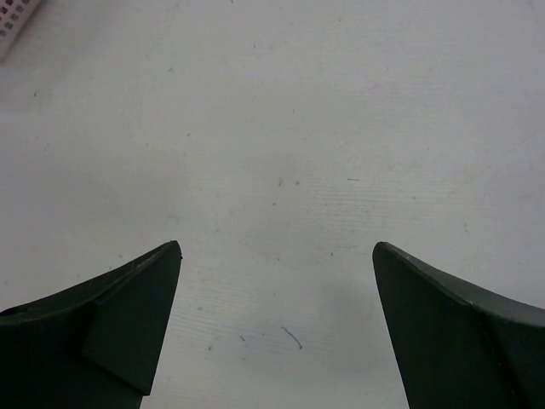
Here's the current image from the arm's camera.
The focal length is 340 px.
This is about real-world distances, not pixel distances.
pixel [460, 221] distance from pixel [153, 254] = 24.0cm.
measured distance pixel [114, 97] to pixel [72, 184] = 9.8cm.
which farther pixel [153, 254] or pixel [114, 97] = Pixel [114, 97].
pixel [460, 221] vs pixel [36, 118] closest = Pixel [460, 221].
